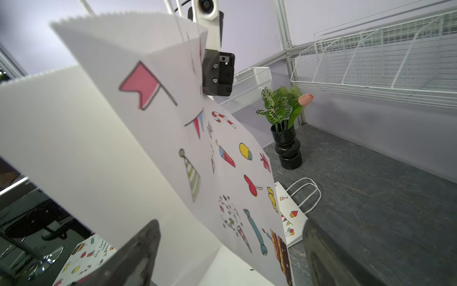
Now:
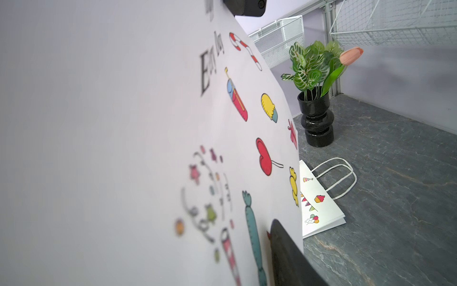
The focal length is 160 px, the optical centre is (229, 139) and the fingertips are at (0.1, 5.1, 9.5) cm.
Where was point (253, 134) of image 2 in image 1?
[240, 174]
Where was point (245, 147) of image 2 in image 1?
[237, 183]
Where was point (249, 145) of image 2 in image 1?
[239, 181]
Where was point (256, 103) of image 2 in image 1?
[237, 152]
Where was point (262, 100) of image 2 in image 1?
[240, 148]
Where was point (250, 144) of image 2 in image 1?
[240, 181]
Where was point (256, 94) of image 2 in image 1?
[236, 146]
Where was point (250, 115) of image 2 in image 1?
[236, 162]
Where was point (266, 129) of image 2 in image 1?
[246, 167]
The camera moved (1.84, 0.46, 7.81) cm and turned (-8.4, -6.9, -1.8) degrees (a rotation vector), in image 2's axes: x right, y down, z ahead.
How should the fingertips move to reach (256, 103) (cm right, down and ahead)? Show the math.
In image 1: (237, 152)
Lens distortion: small, but non-square pixels can throw off triangulation
Estimated depth ≈ 15.3 cm
Right of the camera ≈ 2.6 cm
Down from the camera ≈ -3.2 cm
Offset = (right, down, depth) - fingertips = (2.6, -3.2, 15.3) - (0.1, 5.1, 9.5) = (2.5, -8.3, 5.8) cm
If I closed now, would that point be between the fingertips? no
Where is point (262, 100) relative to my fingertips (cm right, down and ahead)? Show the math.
In image 1: (240, 148)
Lens distortion: small, but non-square pixels can throw off triangulation
Estimated depth ≈ 16.5 cm
Right of the camera ≈ 3.4 cm
Down from the camera ≈ -3.7 cm
Offset = (right, down, depth) - fingertips = (3.4, -3.7, 16.5) - (0.1, 5.1, 9.5) = (3.3, -8.8, 7.0) cm
If I closed now, would that point be between the fingertips? no
